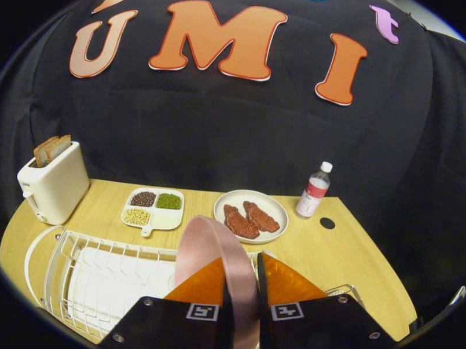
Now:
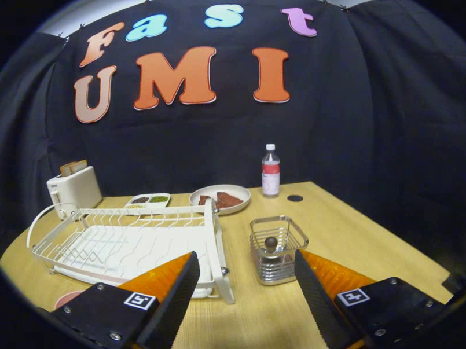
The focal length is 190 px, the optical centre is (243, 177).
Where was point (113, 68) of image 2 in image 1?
[133, 12]
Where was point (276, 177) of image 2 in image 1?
[319, 201]
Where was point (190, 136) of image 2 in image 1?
[221, 120]
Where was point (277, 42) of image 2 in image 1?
[359, 35]
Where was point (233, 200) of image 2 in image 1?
[265, 219]
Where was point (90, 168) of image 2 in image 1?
[75, 147]
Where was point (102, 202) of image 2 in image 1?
[89, 191]
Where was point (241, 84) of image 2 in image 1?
[305, 70]
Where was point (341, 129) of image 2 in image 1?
[382, 150]
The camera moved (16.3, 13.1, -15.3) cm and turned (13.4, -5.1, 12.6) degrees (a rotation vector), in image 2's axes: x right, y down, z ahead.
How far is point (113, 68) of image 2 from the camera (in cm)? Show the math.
Same point in image 1: (133, 12)
Lens distortion: too large to triangulate
Depth by eye ≈ 55.2 cm
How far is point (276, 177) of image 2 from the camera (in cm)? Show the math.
Same point in image 1: (319, 201)
Lens distortion: too large to triangulate
Depth by eye ≈ 60.0 cm
